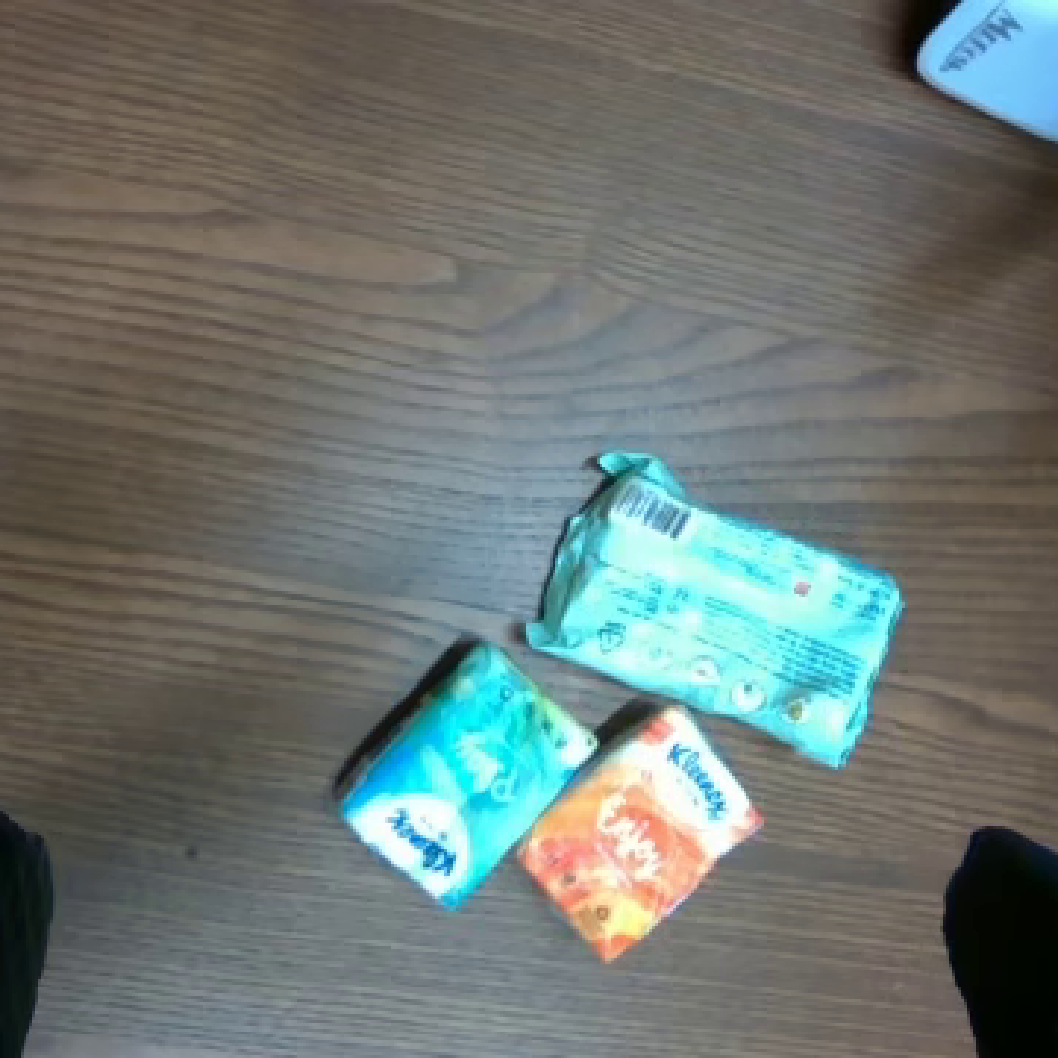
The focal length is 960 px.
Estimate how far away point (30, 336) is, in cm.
31.6
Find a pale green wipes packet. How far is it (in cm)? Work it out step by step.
Location: (703, 606)
Endpoints: (564, 541), (878, 666)
Apparent span = √((878 - 564)² + (666 - 541)²) = 338 px
True span ≈ 11.8 cm
Depth = focal length · true span / apparent span = 960 · 11.8 / 338 = 33.5 cm
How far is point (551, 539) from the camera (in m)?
0.345
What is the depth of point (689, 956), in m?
0.350
